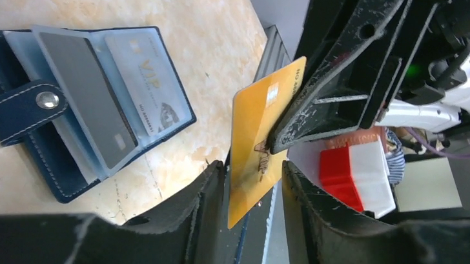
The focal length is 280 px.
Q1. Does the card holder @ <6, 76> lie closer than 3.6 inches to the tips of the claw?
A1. no

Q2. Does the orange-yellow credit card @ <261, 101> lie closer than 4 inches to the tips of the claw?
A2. yes

